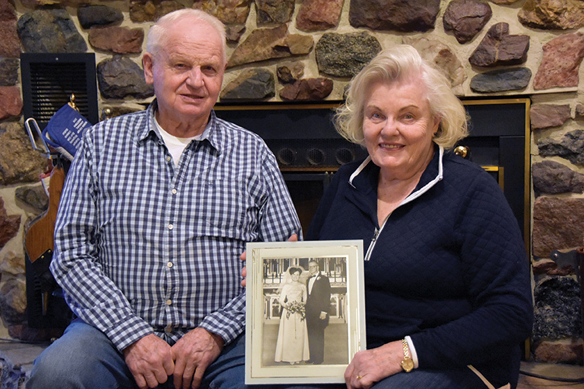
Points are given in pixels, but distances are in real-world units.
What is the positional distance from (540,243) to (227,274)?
51.9 inches

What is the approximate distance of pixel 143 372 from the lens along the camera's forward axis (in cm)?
139

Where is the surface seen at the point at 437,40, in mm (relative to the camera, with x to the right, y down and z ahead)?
(573, -606, 2195)

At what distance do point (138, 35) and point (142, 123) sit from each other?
2.89 feet

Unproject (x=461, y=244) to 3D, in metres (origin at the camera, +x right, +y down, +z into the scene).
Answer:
(0.39, 0.11, 1.28)

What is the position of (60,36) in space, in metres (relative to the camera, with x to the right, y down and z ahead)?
(-0.99, -0.68, 2.40)

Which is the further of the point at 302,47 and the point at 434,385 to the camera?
the point at 302,47

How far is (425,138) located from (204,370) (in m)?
0.82

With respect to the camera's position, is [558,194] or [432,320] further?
[558,194]

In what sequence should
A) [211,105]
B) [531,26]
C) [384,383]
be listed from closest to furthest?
[384,383]
[211,105]
[531,26]

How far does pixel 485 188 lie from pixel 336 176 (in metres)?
0.44

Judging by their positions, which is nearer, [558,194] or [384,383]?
[384,383]

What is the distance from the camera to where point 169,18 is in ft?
5.40

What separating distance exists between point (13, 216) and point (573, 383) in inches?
94.3

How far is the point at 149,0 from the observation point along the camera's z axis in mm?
2344

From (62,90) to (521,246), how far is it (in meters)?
2.01

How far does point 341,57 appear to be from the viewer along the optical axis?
2.26m

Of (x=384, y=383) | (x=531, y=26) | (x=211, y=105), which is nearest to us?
(x=384, y=383)

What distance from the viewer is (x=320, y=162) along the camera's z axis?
2400 mm

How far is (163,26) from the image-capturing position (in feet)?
5.37

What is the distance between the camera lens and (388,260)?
133 cm

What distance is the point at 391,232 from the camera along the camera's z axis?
1.36 metres

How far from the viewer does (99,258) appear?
1.56m
